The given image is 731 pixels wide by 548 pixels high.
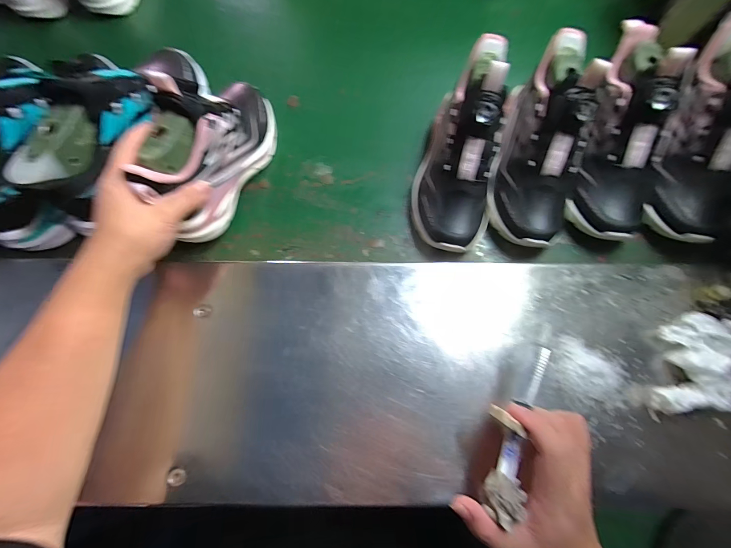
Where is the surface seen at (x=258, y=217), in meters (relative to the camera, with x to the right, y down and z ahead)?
(-0.136, -0.071, 0.406)

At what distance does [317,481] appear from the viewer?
0.30 m

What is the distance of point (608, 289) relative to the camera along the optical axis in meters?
0.35

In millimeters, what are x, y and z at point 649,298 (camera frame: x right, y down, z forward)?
(299, 26, 337)

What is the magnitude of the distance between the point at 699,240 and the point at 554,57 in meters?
0.26

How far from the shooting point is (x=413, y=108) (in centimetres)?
57.2

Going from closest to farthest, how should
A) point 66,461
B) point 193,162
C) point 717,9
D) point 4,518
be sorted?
1. point 4,518
2. point 66,461
3. point 193,162
4. point 717,9

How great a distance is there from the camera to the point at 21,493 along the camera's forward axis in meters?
0.22

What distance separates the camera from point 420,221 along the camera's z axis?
0.39m

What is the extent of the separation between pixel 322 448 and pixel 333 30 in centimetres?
64.2

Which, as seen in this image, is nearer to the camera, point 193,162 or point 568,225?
point 193,162

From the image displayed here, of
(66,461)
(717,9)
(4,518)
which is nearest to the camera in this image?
(4,518)

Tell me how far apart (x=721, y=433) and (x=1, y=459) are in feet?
1.92

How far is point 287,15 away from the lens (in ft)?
1.80

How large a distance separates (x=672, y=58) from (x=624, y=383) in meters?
0.32

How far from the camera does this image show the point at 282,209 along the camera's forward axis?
0.41 meters

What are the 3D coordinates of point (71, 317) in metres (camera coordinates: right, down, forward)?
(-0.236, 0.035, 0.257)

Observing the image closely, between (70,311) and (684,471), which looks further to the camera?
(684,471)

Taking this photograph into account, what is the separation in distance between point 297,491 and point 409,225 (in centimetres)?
30.6

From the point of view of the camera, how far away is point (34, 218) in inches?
14.28

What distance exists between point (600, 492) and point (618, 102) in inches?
15.39

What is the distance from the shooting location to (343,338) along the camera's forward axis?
0.34m

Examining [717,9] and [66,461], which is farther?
[717,9]
